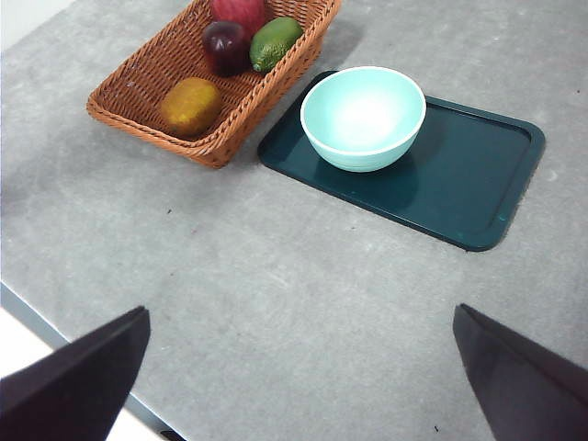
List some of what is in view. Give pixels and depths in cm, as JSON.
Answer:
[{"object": "wicker basket", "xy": [147, 64], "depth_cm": 51.0}, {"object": "golden fruit", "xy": [190, 106], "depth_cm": 45.0}, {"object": "teal bowl", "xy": [363, 117], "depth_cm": 45.2}, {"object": "flat dark tray", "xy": [479, 175], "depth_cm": 40.4}]

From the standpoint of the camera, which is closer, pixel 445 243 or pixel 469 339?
pixel 469 339

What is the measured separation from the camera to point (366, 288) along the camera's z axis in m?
0.36

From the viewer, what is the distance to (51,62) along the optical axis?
2.066 feet

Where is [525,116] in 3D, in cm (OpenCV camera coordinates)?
(23.6, -10.9, 43.9)

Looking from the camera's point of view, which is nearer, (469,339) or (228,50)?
(469,339)

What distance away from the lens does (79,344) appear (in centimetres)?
9.8

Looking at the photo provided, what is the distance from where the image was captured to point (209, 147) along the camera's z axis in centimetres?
40.1

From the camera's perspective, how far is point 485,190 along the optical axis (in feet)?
1.29

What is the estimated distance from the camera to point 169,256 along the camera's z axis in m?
0.41

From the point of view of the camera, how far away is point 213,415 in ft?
1.06

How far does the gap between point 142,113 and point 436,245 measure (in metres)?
0.38

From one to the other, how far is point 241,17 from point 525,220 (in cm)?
40.0

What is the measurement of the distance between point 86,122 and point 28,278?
0.22 meters

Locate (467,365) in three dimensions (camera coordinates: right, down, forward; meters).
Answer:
(0.045, 0.040, 0.114)

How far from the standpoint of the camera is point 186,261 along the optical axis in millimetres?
403

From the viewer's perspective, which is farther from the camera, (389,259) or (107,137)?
(107,137)

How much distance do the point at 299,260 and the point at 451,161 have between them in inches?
7.25
